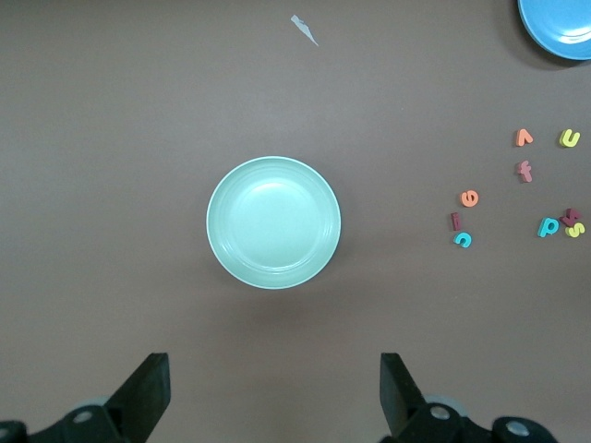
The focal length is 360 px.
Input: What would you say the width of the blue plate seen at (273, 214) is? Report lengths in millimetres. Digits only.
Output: 197
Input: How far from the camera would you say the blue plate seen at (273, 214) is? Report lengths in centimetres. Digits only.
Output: 54.7
